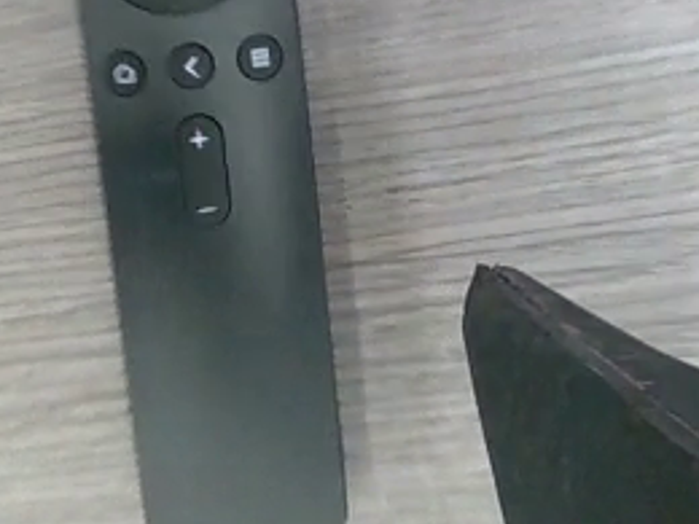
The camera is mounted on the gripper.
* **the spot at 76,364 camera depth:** 20.5 cm.
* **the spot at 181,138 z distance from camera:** 17.9 cm.
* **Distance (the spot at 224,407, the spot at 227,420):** 0.3 cm.
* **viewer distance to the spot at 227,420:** 19.4 cm.
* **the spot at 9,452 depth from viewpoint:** 21.0 cm.
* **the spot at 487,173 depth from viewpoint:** 19.4 cm.
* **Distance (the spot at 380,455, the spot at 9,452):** 7.4 cm.
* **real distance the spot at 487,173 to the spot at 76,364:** 8.7 cm.
